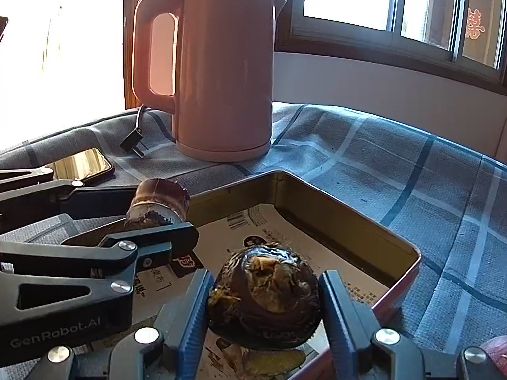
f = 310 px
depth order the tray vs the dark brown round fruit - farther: tray
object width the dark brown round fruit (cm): 4
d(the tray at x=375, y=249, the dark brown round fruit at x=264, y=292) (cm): 14
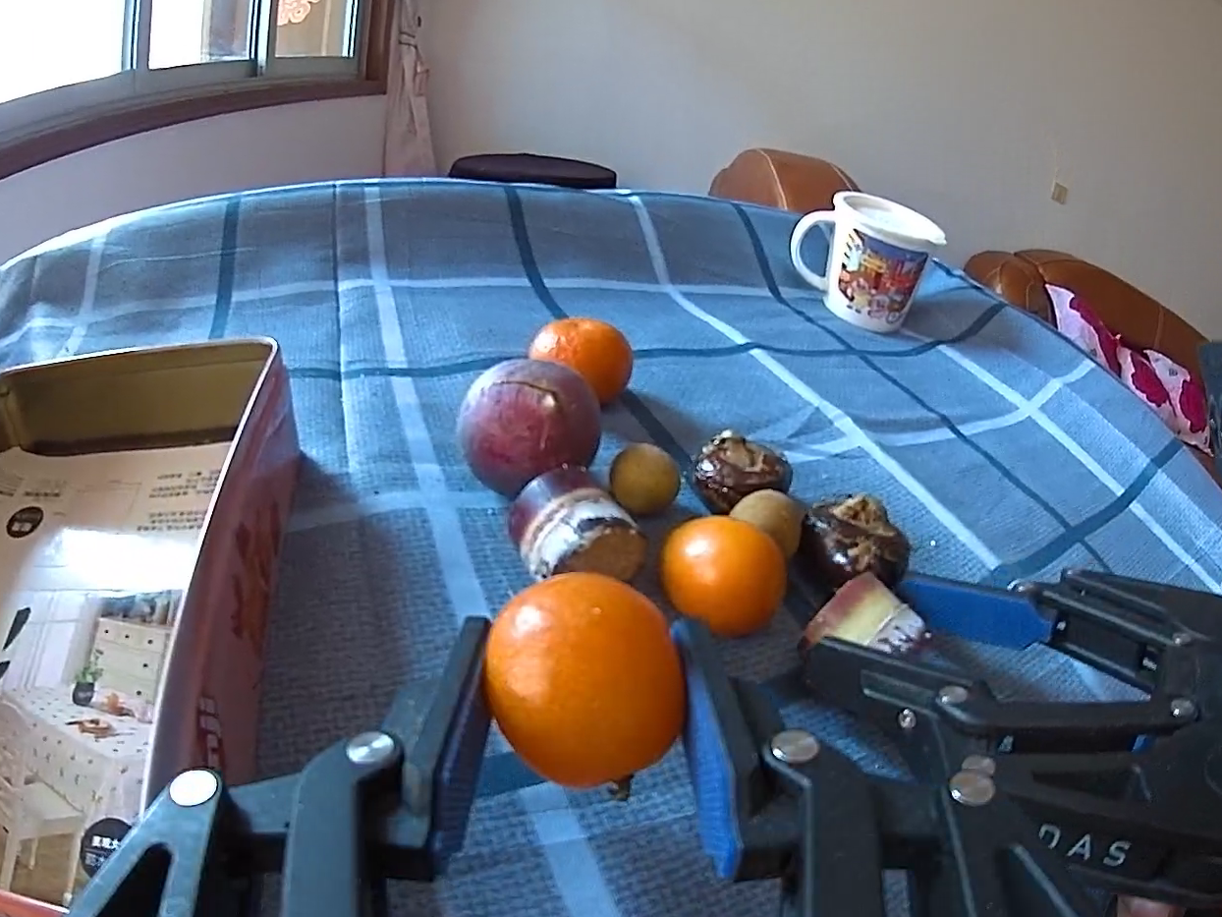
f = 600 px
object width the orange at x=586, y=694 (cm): 3
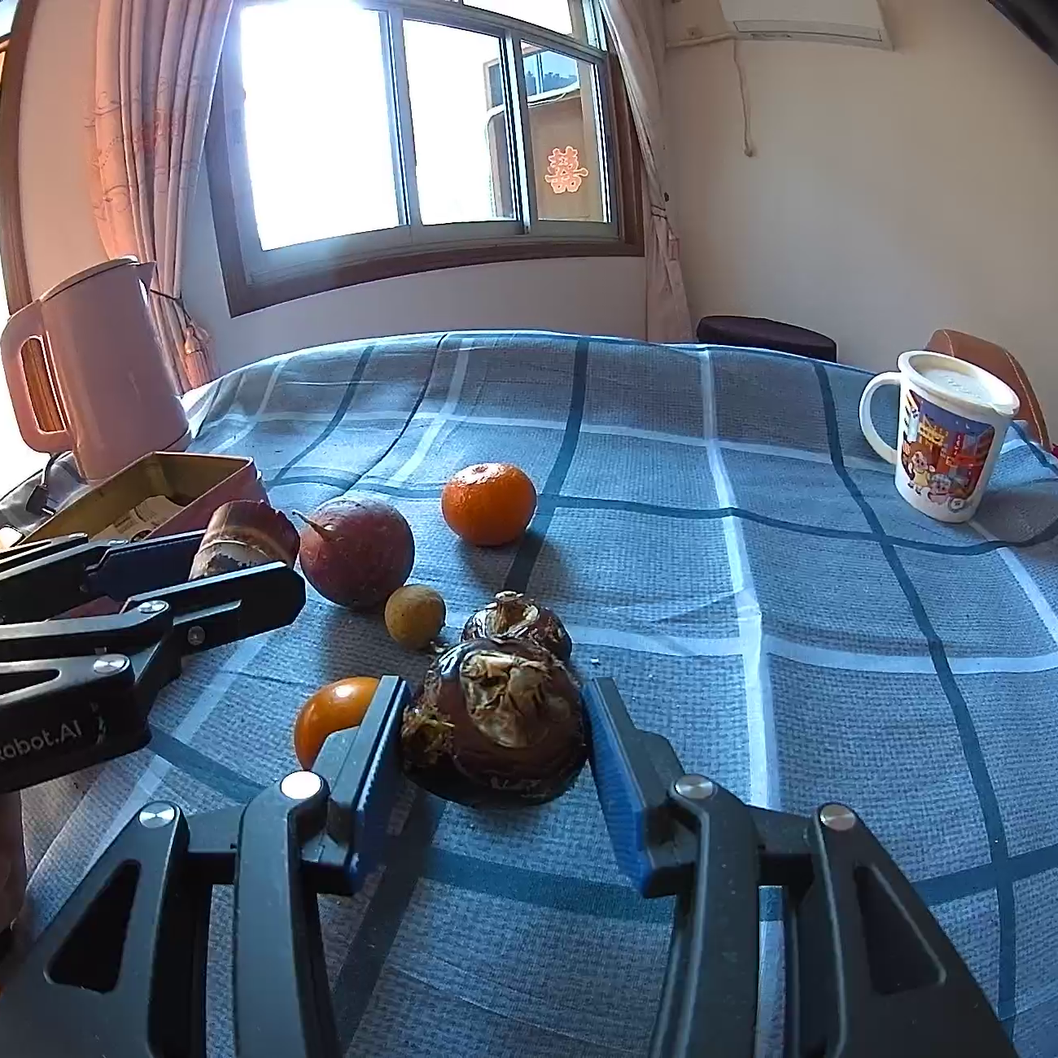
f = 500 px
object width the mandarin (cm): 5
